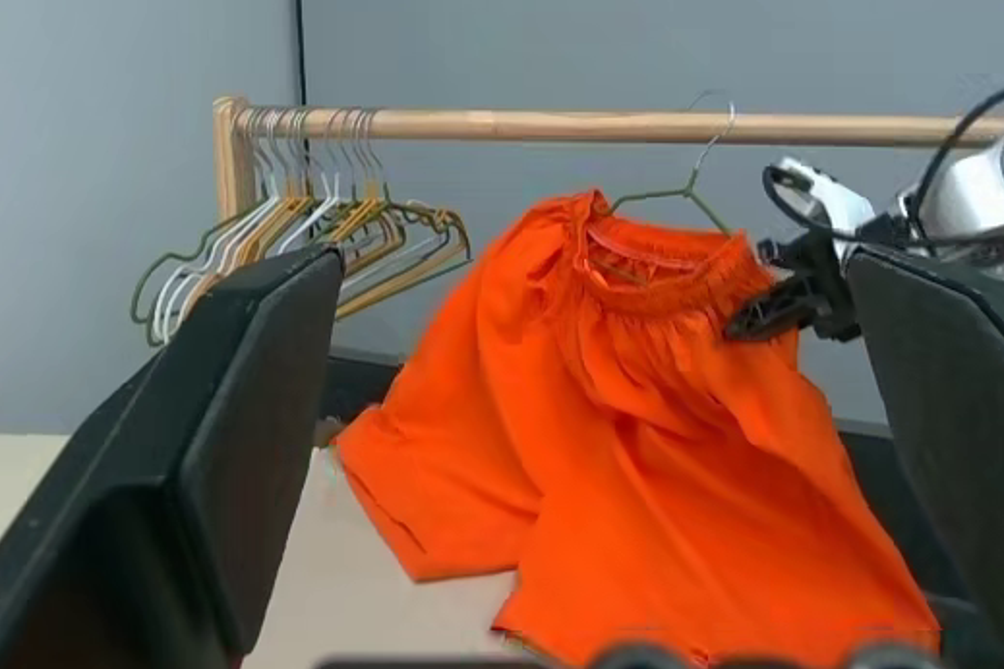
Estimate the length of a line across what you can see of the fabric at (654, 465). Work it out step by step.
True size ≈ 30.6 cm
Endpoints: (416, 579), (815, 389)
Apparent size = √((815 − 416)² + (579 − 389)²) = 442 px
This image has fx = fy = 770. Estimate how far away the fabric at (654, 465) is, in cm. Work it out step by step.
Distance from the camera = focal length × true size / apparent size = 770 × 30.6 / 442 = 53.3 cm
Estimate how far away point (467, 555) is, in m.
0.545
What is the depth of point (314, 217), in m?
0.666
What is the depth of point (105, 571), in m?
0.061
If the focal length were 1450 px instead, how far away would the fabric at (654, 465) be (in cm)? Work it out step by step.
Distance from the camera = focal length × true size / apparent size = 1450 × 30.6 / 442 = 100.4 cm
